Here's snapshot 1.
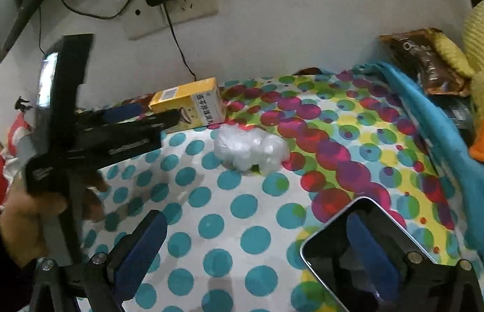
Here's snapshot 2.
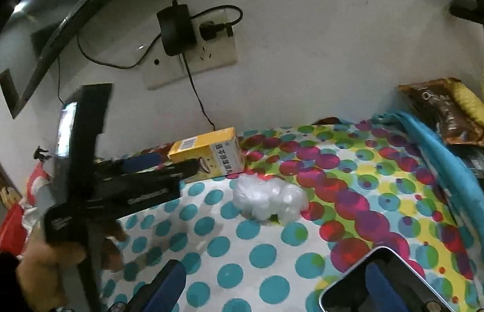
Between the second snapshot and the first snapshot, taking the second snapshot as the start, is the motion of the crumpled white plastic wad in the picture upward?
yes
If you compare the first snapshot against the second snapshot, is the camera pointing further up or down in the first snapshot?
down
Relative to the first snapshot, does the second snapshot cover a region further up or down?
up
